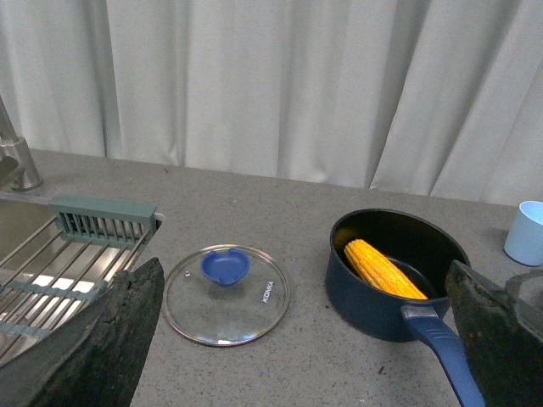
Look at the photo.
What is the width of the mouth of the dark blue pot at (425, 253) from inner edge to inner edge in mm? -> 157 mm
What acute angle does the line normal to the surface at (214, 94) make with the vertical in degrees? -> 88°
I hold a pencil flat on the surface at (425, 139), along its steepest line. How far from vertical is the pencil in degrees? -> 3°
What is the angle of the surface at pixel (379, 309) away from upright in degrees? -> 5°
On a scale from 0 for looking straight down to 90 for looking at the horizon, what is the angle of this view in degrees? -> 57°
